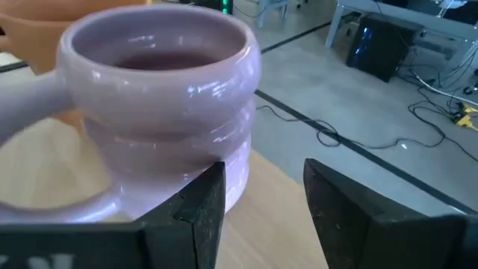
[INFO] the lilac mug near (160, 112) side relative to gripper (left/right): Left.
